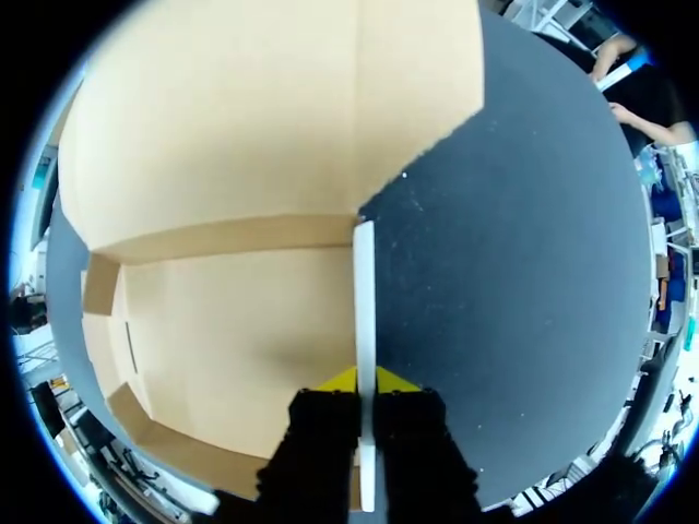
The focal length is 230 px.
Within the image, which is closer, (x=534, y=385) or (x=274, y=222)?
(x=274, y=222)

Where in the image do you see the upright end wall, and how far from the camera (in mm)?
[363,296], 74 mm

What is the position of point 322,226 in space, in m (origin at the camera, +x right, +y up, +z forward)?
(-0.019, 0.024, 0.099)

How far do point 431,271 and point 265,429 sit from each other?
13.3cm

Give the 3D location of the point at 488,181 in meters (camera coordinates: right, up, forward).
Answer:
(0.074, 0.059, 0.114)

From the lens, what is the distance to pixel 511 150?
115 mm

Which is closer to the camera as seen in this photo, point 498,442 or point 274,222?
point 274,222

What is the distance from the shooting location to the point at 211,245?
0.099m

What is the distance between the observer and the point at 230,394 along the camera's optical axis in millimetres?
105

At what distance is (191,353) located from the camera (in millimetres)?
103

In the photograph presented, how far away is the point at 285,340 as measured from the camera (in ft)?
0.348

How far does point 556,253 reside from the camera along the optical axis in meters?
0.118

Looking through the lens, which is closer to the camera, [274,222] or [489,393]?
[274,222]

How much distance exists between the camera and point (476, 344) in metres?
0.116

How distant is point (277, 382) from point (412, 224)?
0.109 metres

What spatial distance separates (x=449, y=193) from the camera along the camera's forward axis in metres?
0.113

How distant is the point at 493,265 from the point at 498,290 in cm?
1.5

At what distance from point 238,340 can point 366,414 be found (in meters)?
0.075
